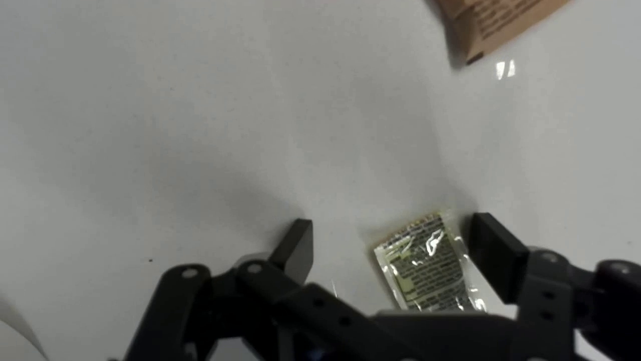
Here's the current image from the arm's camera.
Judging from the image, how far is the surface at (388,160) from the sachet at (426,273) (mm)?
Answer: 56 millimetres
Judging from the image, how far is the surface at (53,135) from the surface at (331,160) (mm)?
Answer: 105 millimetres
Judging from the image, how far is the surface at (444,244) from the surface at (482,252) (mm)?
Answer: 16 millimetres
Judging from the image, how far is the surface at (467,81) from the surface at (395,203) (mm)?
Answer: 58 millimetres
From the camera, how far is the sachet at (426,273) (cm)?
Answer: 16.8 centimetres
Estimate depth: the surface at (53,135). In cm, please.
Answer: 13.7 centimetres
